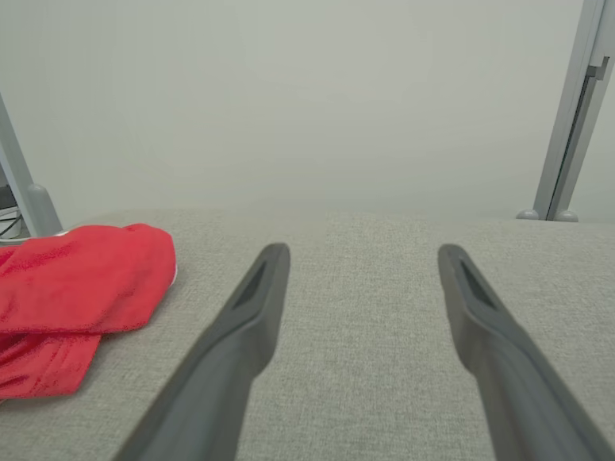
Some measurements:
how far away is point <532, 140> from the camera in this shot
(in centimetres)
58.7 centimetres
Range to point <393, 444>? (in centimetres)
18.2 centimetres
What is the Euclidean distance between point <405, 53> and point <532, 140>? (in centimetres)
25.3 centimetres
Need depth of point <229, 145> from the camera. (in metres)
0.718 metres
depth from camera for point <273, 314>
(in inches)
3.5 inches
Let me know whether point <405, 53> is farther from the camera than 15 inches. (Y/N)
Y
